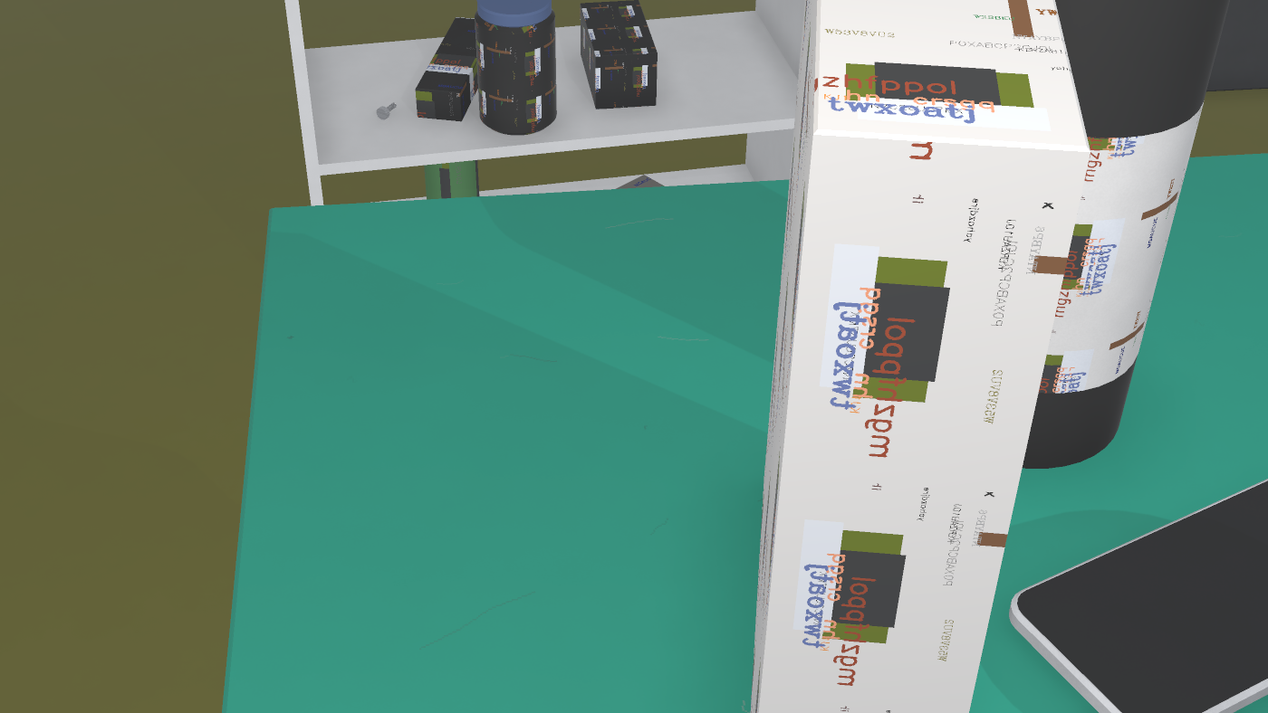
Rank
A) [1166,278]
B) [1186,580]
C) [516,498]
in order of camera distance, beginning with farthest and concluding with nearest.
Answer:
1. [1166,278]
2. [516,498]
3. [1186,580]

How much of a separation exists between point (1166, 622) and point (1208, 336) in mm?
196

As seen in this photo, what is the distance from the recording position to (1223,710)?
554 millimetres

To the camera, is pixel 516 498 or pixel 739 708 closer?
pixel 739 708

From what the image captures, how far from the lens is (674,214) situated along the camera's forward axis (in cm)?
80.6

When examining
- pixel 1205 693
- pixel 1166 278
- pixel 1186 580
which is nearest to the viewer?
pixel 1205 693

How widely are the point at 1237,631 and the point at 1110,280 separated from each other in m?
0.135

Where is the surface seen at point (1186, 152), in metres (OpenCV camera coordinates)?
(0.201, -0.074, 0.589)

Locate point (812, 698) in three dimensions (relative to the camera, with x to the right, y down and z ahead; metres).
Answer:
(0.046, 0.089, 0.419)

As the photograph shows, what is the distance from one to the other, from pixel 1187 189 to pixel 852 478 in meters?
0.529

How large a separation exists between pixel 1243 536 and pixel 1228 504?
18 millimetres

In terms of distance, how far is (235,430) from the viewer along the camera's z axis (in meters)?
1.750

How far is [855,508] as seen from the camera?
37.7 centimetres

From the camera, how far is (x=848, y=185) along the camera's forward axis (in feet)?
1.063

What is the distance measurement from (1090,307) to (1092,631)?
121mm

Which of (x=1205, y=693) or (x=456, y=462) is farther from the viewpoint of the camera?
(x=456, y=462)

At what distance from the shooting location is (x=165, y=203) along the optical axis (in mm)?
2103

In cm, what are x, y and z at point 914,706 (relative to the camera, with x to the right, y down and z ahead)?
(7.2, 9.0, 41.7)

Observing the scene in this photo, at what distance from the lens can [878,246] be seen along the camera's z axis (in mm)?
332

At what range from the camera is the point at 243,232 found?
2053 millimetres

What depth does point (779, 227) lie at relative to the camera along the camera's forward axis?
79.8 centimetres

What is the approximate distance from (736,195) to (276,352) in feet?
0.815

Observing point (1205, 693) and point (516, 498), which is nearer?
point (1205, 693)
